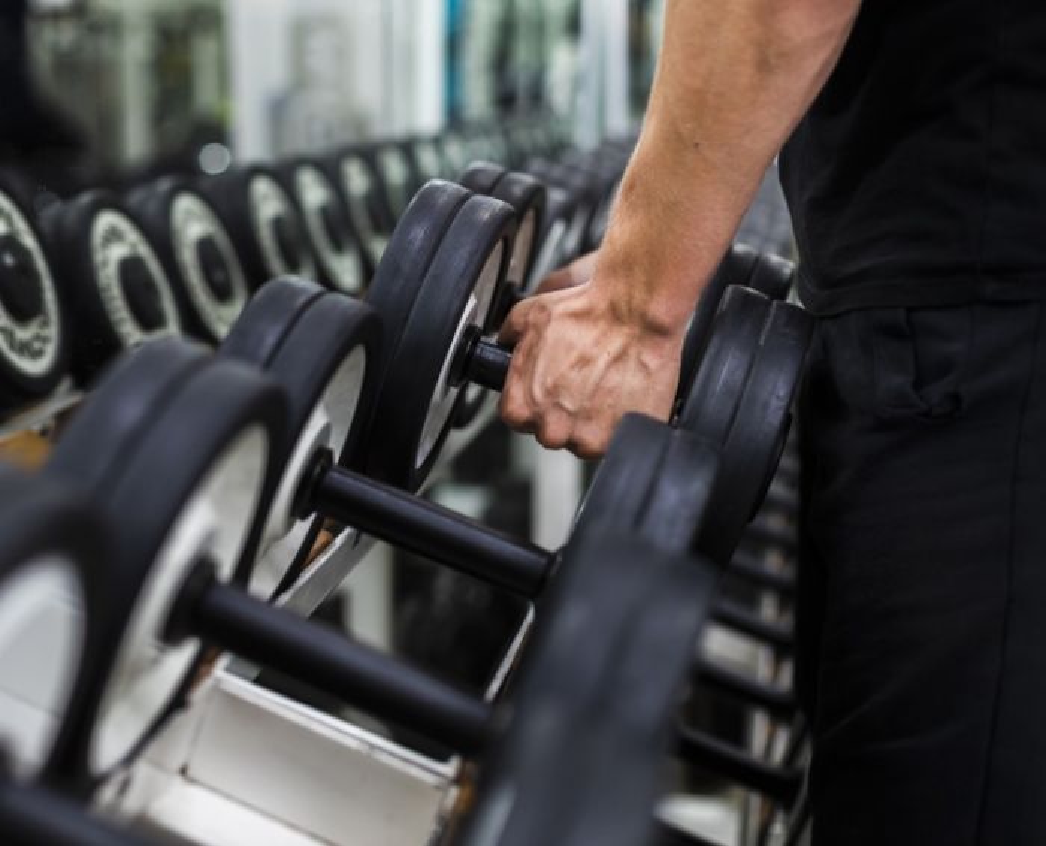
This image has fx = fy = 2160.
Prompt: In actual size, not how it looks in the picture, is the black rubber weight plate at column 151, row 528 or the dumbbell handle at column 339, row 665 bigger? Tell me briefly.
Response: Looks like the black rubber weight plate.

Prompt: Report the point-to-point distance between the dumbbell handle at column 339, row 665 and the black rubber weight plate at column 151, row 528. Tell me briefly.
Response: I get 4.4 inches.

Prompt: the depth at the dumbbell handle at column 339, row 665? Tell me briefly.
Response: I'd say 35.7 inches.

